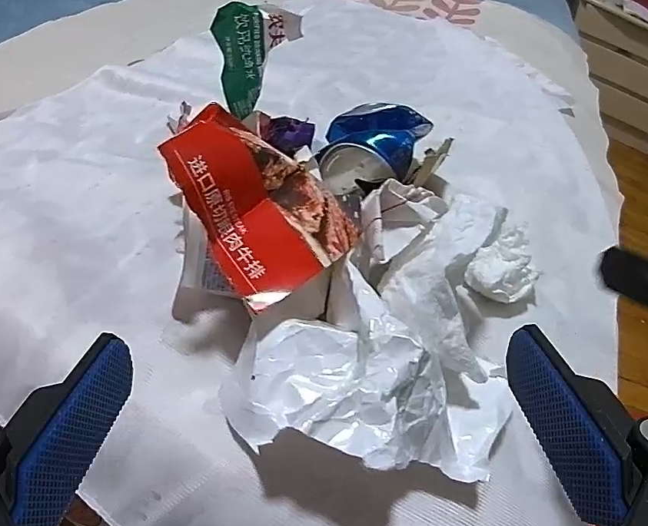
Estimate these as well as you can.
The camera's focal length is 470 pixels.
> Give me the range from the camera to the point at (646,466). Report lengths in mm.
65
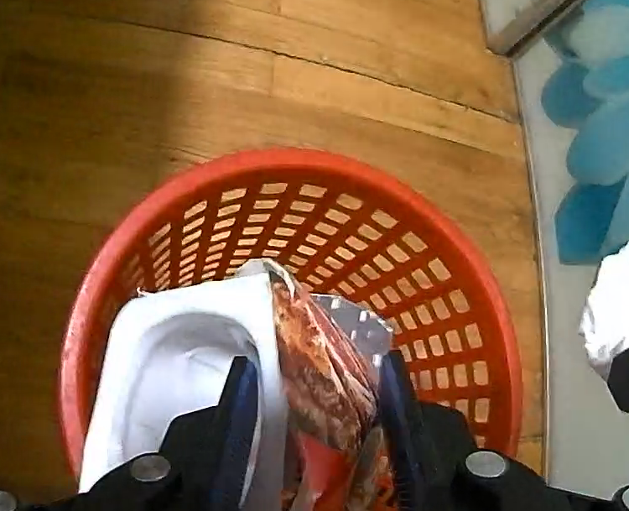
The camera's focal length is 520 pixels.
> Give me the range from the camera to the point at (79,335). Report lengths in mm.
249
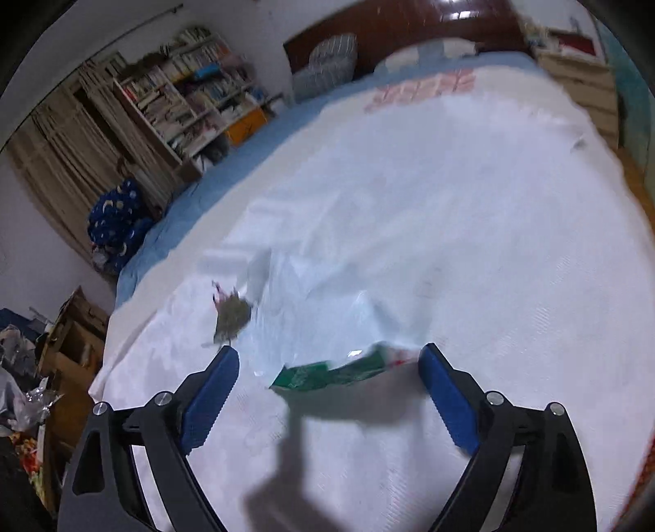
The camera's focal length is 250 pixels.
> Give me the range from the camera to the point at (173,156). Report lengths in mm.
1640
